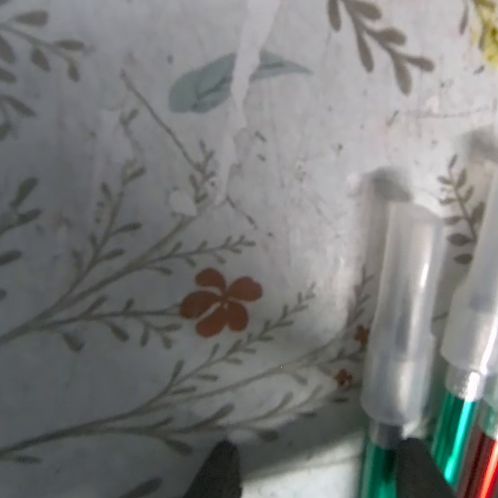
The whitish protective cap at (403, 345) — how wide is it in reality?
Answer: About 1.1 centimetres
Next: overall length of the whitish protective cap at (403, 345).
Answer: About 4.5 centimetres
